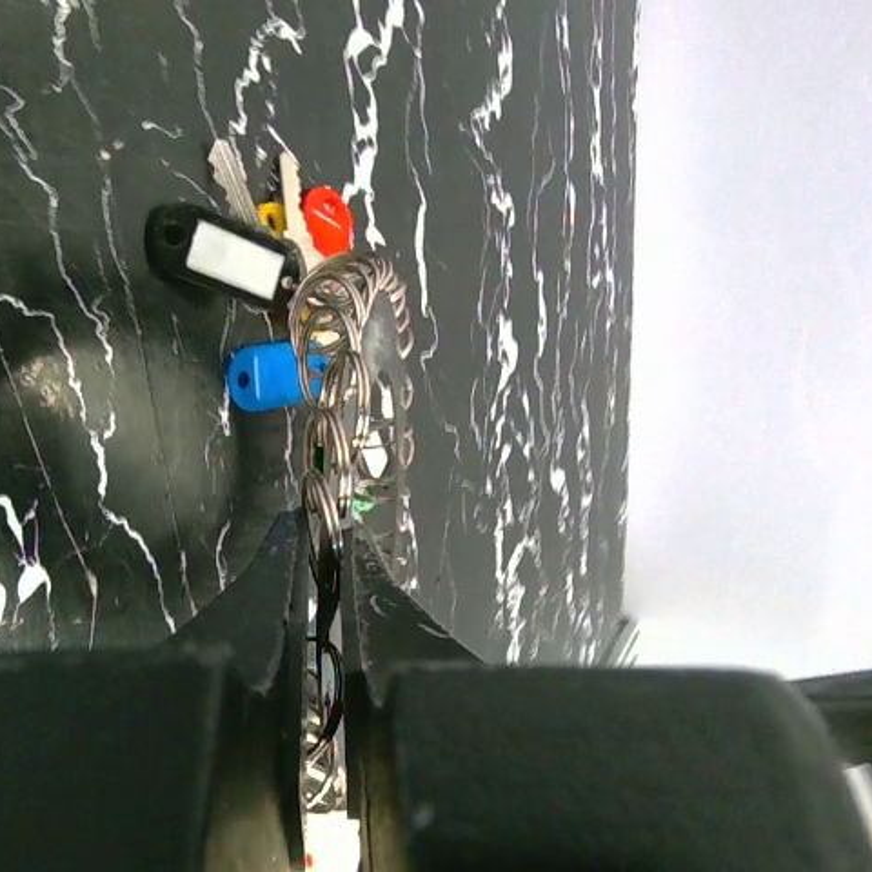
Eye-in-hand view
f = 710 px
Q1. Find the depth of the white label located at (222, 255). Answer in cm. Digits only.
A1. 20.5

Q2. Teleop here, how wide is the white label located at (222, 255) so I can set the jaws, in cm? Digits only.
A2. 1.4

